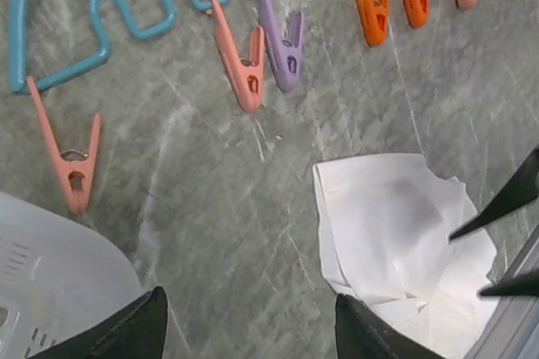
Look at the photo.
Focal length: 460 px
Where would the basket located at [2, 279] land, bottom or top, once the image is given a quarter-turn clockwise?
top
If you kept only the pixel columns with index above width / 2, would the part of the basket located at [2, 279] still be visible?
no
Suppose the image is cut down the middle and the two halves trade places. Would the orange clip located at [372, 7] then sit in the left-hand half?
yes
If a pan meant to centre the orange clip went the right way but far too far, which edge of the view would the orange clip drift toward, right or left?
left
